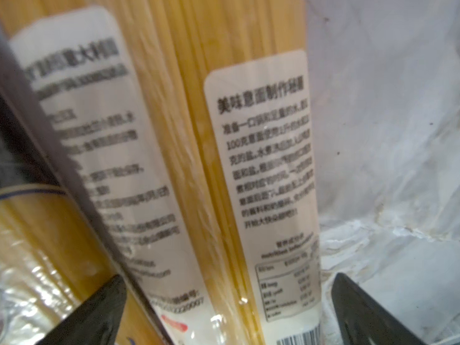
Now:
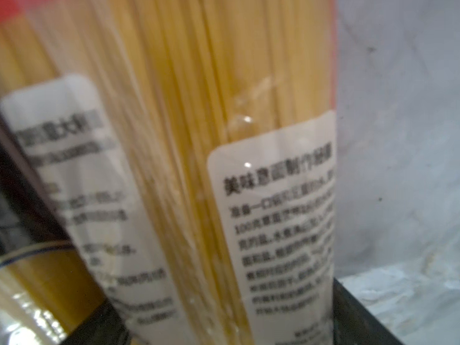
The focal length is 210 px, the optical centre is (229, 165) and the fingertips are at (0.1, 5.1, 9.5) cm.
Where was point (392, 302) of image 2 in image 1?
[352, 250]
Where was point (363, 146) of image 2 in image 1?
[323, 104]
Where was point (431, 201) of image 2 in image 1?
[379, 155]
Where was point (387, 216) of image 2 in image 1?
[345, 169]
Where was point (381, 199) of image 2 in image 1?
[339, 152]
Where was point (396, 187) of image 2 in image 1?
[351, 142]
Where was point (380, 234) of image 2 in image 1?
[340, 185]
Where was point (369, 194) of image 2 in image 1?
[330, 148]
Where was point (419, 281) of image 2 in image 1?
[373, 229]
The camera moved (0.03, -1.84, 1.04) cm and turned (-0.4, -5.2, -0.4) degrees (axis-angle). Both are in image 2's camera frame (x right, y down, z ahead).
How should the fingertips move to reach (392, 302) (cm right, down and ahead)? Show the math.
Same point in image 1: (352, 250)
Lens distortion: small
Corrected for the turn = (352, 250) rotated by (0.4, 5.2, 0.4) degrees = (378, 254)
Disparity in y = 254 - 302 = -48 px
Pixels from centre = 254 - 165 = 89 px
Depth = (focal length * move down - pixels from centre * move ahead) / disparity = (210 * (-1.84) - 89 * 1.04) / (-48) = (-386.4 - 92.56) / (-48) = -478.96 / (-48) = 10.0 cm
Right of the camera ~ 7.7 cm
Down from the camera ~ 6.1 cm
From the fingertips = (right, down, depth) - fingertips = (7.7, 6.1, 10.0) - (0.1, 5.1, 9.5) = (7.6, 1.0, 0.5) cm
Between the fingers? no
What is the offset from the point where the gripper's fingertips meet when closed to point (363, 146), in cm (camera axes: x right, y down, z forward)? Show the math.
Same point in image 1: (323, 104)
Lens distortion: small, but non-square pixels can throw off triangulation
Estimated depth ~ 7.5 cm
Right of the camera = (x - centre x) * depth / focal length = (363 - 229) * 7.5 / 210 = 4.8 cm
Down from the camera = (y - centre y) * depth / focal length = (146 - 165) * 7.5 / 210 = -0.7 cm
From the fingertips = (right, down, depth) - fingertips = (4.8, -0.7, 7.5) - (0.1, 5.1, 9.5) = (4.7, -5.8, -2.0) cm
Between the fingers? no
